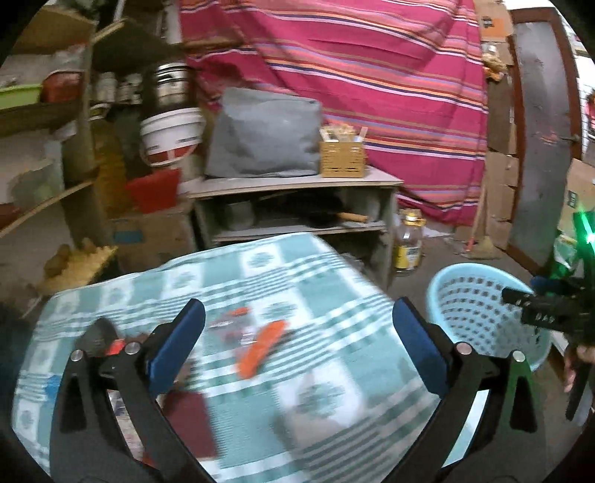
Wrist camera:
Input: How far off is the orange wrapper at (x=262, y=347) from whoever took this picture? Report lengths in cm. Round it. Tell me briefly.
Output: Somewhere near 23 cm.
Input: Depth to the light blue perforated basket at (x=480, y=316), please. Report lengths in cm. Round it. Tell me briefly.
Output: The camera is 34 cm from the light blue perforated basket at (x=480, y=316).
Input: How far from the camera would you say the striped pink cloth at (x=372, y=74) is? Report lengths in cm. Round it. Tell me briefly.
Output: Roughly 90 cm.
